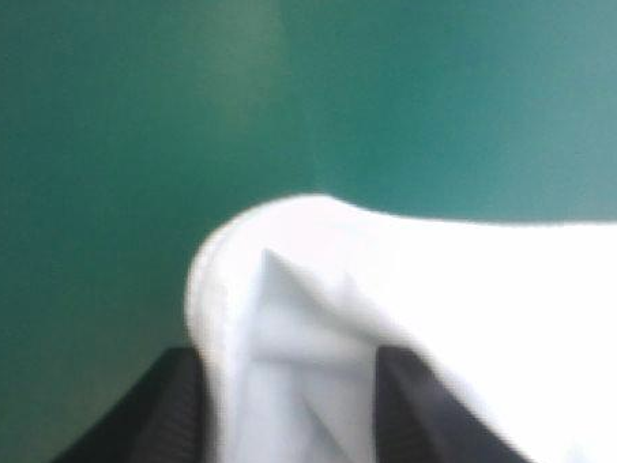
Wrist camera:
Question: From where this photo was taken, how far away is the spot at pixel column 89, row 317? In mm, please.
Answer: 165

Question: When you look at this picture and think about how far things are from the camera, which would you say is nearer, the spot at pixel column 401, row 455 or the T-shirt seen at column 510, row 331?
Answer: spot at pixel column 401, row 455

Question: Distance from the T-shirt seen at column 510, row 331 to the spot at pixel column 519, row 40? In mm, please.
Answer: 71

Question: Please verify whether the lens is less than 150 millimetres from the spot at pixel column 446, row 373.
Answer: Yes

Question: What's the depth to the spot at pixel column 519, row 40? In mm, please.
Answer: 158

